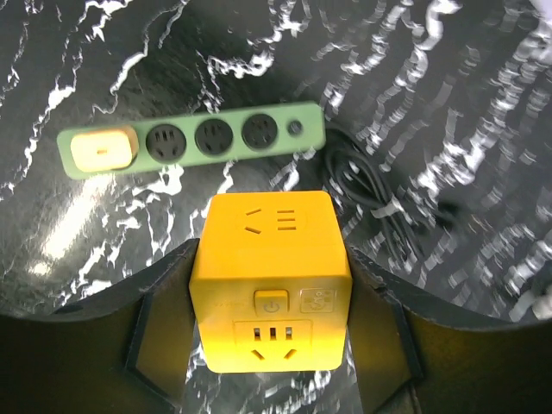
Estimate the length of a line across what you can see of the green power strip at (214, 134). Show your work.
True size ≈ 4.4 cm
Edges: (212, 114), (218, 161)
Size in pixels = √((218 - 212)² + (161 - 114)²) = 47 px
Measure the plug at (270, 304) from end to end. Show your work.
True size ≈ 7.8 cm
Edges: (267, 192), (273, 371)
Size in pixels = √((273 - 267)² + (371 - 192)²) = 179 px
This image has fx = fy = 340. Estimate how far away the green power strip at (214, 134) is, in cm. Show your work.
Depth = focal length × true size / size in pixels = 340 × 4.4 / 47 = 31.8 cm
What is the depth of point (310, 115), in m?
0.337
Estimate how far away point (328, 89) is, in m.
0.365
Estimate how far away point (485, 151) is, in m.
0.424
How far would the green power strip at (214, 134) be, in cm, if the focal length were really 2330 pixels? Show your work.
Depth = focal length × true size / size in pixels = 2330 × 4.4 / 47 = 218.1 cm
